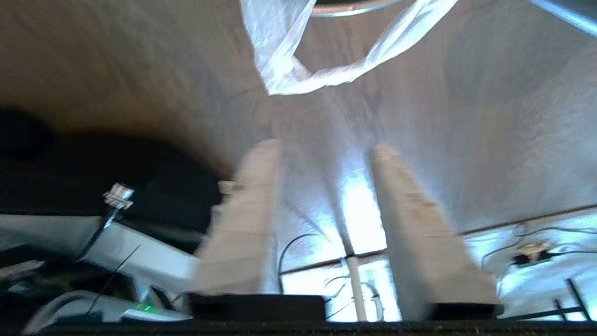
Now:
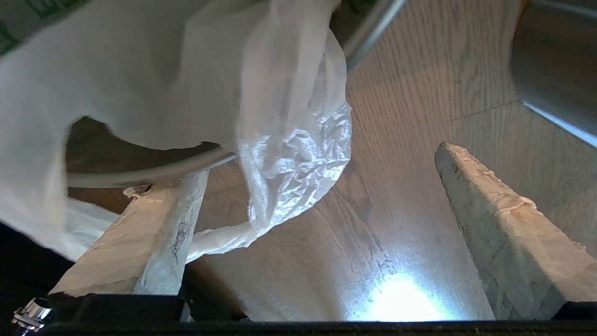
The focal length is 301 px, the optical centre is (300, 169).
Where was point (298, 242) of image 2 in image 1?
[314, 136]
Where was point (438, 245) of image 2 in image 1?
[432, 131]
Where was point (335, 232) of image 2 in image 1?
[348, 124]
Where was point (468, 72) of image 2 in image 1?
out of view
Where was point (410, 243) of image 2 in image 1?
[410, 131]
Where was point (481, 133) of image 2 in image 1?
[484, 25]
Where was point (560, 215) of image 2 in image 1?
[531, 100]
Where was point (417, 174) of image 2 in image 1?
[425, 65]
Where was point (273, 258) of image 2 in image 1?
[290, 153]
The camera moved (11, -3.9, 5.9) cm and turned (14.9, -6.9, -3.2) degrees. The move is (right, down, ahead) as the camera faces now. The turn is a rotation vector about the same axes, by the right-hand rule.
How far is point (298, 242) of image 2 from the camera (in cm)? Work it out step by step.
Match in image 1: (314, 136)
Lens distortion: small
Without the rotation = (314, 136) rotated by (-14.9, 6.9, 3.2) degrees = (351, 217)
Parallax in x = 351 - 298 = 53 px
Pixels from centre = 351 - 300 = 51 px
Depth = (focal length × move right - pixels from centre × move ahead) / parallax = (301 × 11 - 51 × 5.9) / 53 = (3311 - 300.9) / 53 = 3010.1 / 53 = 56.8 cm
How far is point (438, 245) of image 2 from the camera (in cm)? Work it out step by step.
Match in image 1: (432, 131)
Lens distortion: small
Without the rotation = (432, 131) rotated by (-14.9, 6.9, 3.2) degrees = (479, 219)
Parallax in x = 479 - 438 = 41 px
Pixels from centre = 479 - 300 = 179 px
Depth = (focal length × move right - pixels from centre × move ahead) / parallax = (301 × 11 - 179 × 5.9) / 41 = (3311 - 1056.1) / 41 = 2254.9 / 41 = 55.0 cm
